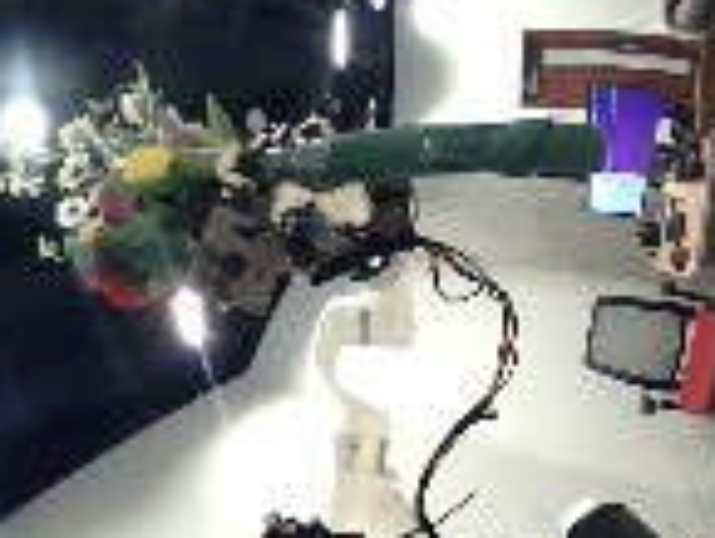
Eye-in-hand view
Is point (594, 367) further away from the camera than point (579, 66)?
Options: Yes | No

No

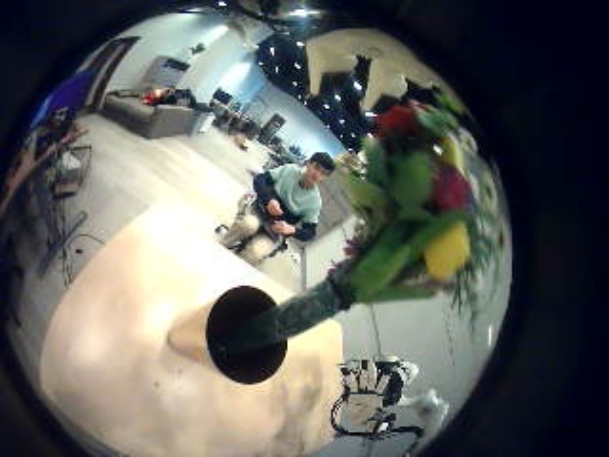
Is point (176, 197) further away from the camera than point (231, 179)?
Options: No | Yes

No

